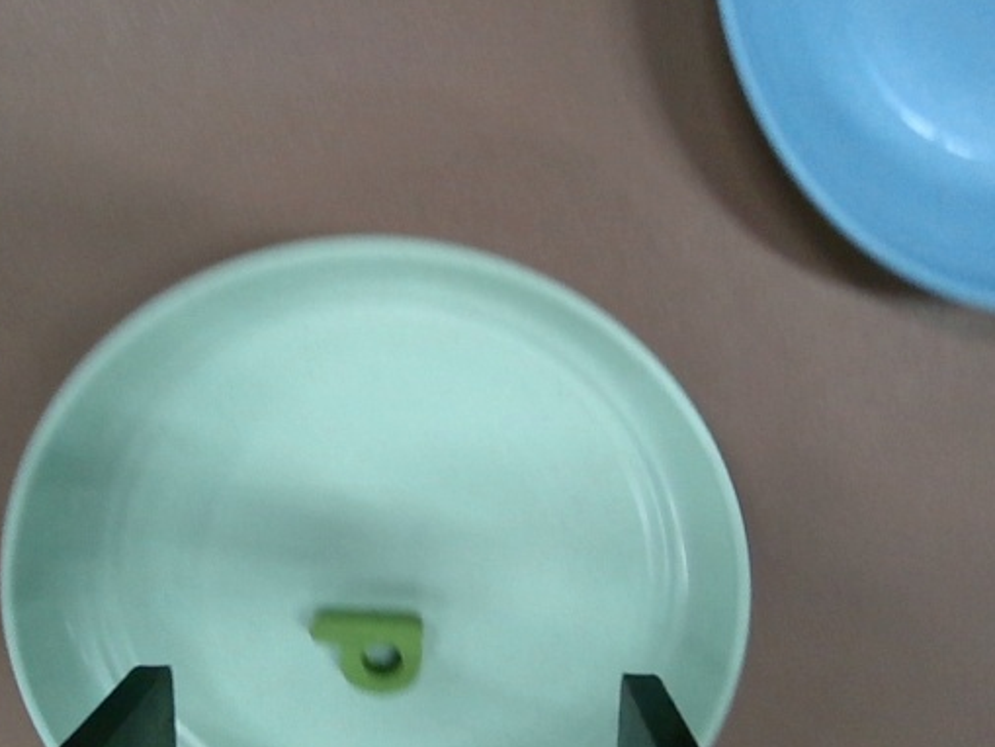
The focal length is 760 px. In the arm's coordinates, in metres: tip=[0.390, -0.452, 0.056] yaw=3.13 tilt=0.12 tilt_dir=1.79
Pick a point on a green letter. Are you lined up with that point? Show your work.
Green letter: at (372, 646)
Spot straight below the gripper: (405, 600)
Gap right in the picture ≈ -0.011 m
Gap up in the picture ≈ -0.014 m
Picture right, in the arm's axes = (cos(yaw), sin(yaw)) = (cos(3.13), sin(3.13)) = (-1.000, 0.012)
Picture up, in the arm's axes = (-sin(yaw), cos(yaw)) = (-0.012, -1.000)
Move = gap right * picture right + gap up * picture up = -0.011 * (-1.000, 0.012) + (-0.014) * (-0.012, -1.000) = (0.011, 0.014) m
New position = tip + move = (0.390, -0.452) + (0.011, 0.014) = (0.401, -0.438) m
Length of the move = sqrt(0.011^2 + 0.014^2) = 0.018 m
Lined up (within 0.02 m)? 0.018 < 0.02, so yes
